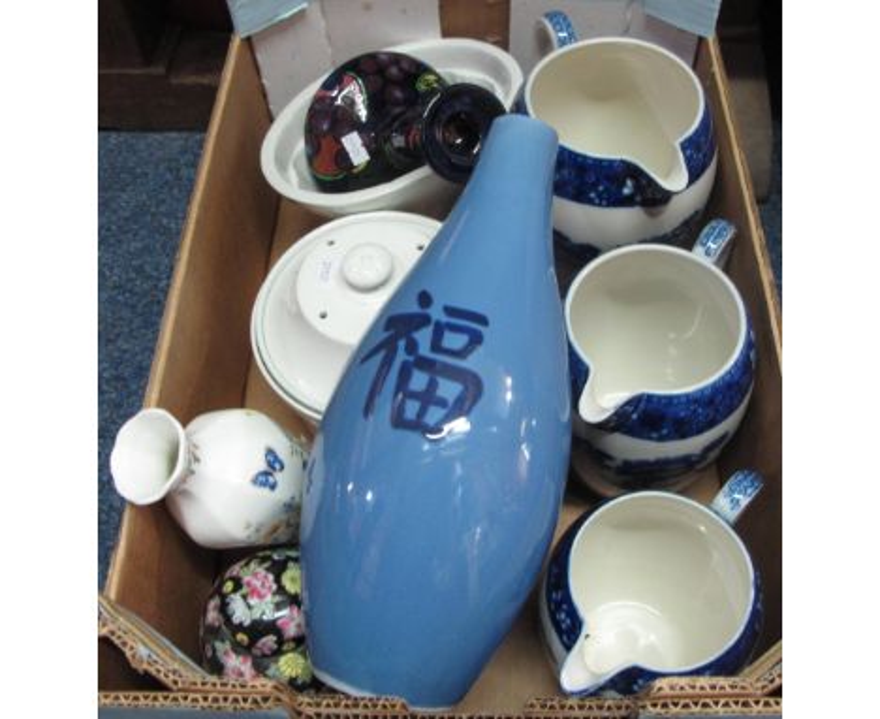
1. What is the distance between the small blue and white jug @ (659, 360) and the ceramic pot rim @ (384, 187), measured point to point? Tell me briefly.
Straight line: 23.4 cm.
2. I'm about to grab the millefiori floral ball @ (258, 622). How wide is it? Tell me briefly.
Maybe 7.8 cm.
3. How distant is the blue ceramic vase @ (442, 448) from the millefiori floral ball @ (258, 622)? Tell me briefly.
About 19.2 cm.
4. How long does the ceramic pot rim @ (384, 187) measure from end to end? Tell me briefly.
About 19.8 cm.
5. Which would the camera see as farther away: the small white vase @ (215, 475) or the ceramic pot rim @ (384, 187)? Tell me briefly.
Probably the ceramic pot rim.
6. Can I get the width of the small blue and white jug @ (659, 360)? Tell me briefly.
Around 12.6 cm, I'd say.
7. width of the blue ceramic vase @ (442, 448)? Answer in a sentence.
I'd estimate 13.6 cm.
